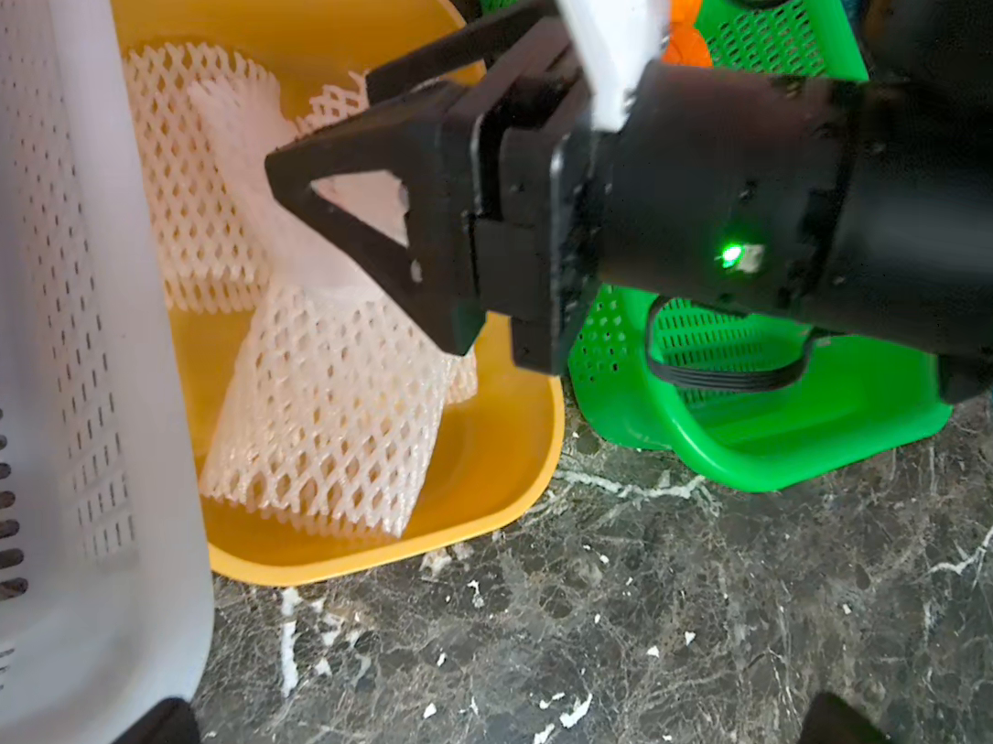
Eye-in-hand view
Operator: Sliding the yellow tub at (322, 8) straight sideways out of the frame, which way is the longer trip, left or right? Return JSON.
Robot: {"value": "right"}
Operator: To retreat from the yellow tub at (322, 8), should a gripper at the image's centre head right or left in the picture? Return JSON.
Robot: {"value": "right"}
